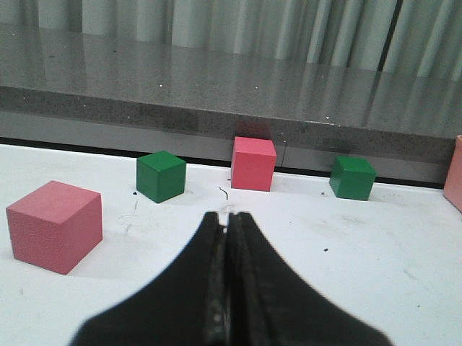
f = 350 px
- What's the minimum gripper opening that fits around the green cube at (160, 175)? Roughly is fine.
- Maybe 6 centimeters.
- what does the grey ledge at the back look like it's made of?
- stone, maybe granite
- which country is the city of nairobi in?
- kenya
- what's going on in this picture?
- a dark gripper points toward some red and green blocks spread out on a white surface, with a grey ledge behind them.
